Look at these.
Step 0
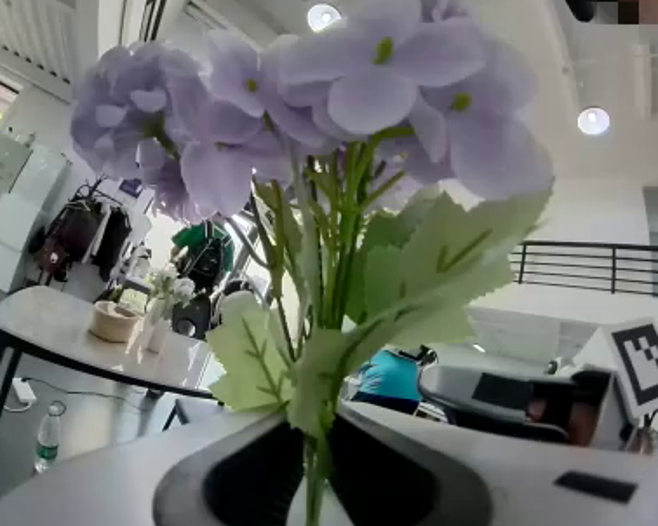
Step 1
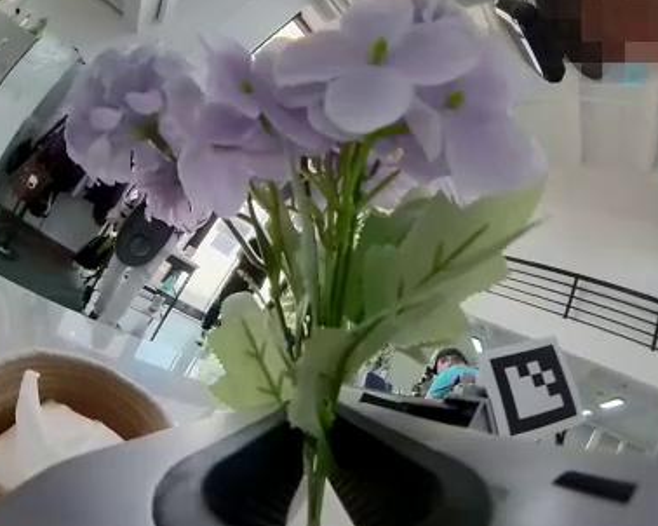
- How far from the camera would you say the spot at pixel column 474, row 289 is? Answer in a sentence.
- The spot at pixel column 474, row 289 appears at a camera distance of 8.8 cm.
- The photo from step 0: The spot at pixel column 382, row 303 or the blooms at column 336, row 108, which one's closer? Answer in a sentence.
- In the comparison between the blooms at column 336, row 108 and the spot at pixel column 382, row 303, the closer to the camera is the blooms at column 336, row 108.
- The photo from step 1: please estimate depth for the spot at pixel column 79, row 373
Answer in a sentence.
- The distance between the lens and the spot at pixel column 79, row 373 is 16.6 cm.
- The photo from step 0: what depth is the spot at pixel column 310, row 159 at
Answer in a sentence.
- The photo places the spot at pixel column 310, row 159 at a depth of 9.0 cm.
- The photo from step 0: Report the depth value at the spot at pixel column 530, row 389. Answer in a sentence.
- The distance between the lens and the spot at pixel column 530, row 389 is 14.5 cm.
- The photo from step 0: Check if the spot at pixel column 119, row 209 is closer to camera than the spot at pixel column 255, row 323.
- no
